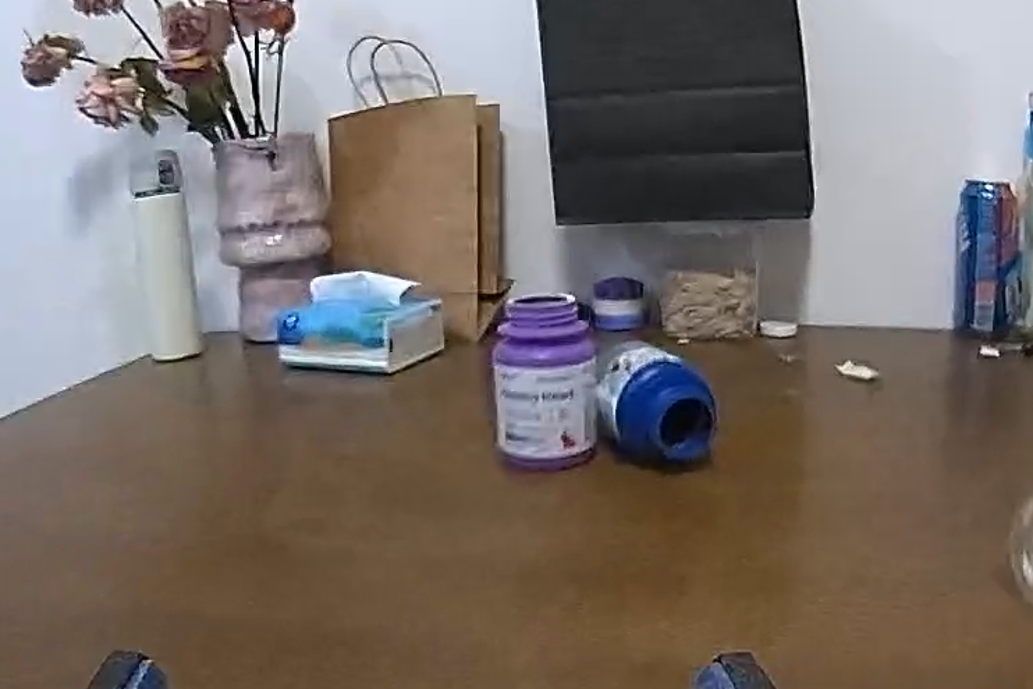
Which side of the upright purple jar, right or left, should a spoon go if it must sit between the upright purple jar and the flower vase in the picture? Left
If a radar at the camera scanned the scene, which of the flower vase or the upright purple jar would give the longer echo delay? The flower vase
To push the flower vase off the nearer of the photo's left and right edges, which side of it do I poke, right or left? Right
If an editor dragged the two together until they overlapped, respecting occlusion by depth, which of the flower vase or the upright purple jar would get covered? The flower vase
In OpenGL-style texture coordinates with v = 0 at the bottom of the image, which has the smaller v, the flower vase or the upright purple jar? The upright purple jar
